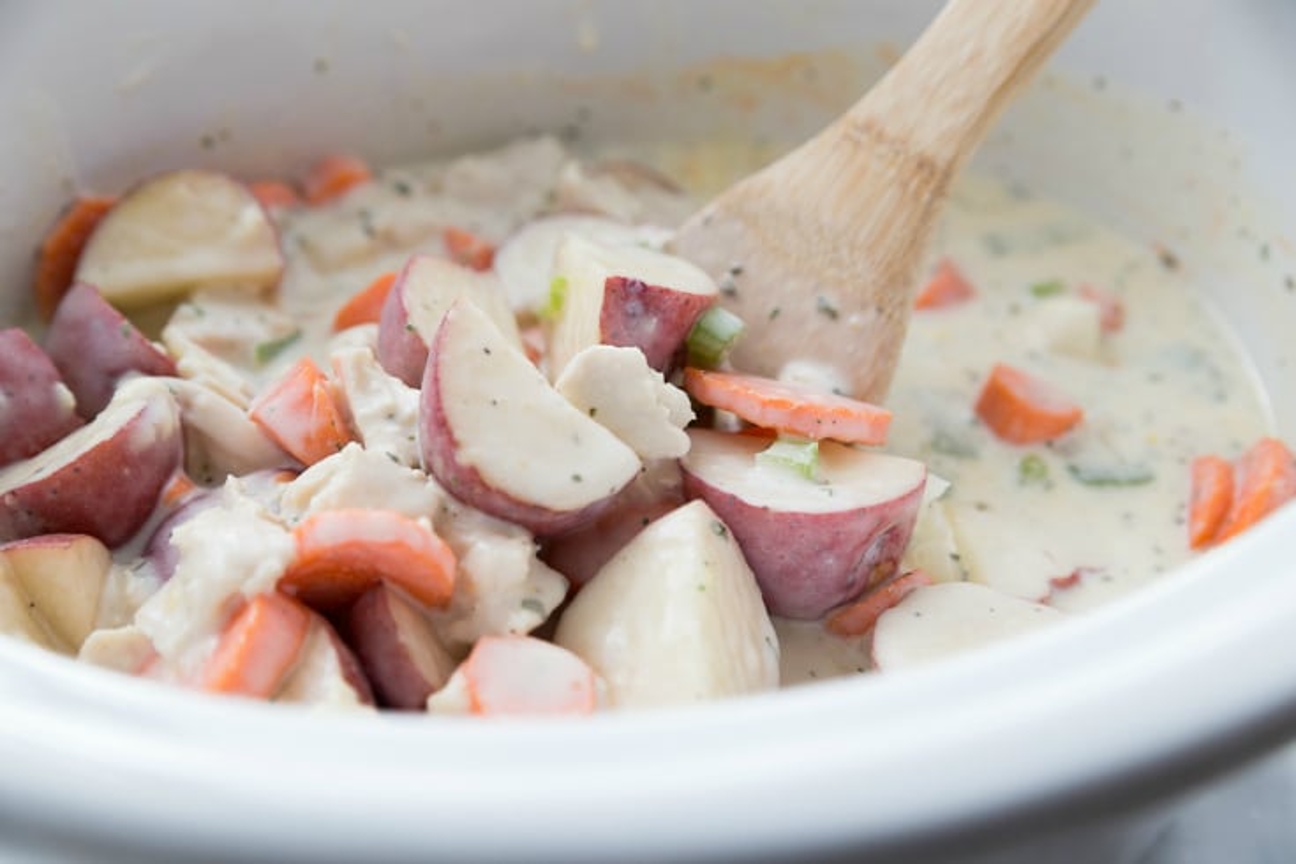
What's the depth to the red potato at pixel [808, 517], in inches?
15.1 in or so.
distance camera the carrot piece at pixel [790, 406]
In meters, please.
Somewhere near 0.399 m.
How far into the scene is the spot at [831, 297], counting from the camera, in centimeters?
Its depth is about 43.4 cm.
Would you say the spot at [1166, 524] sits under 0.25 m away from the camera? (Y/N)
N
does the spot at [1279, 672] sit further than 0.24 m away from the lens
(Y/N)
Y
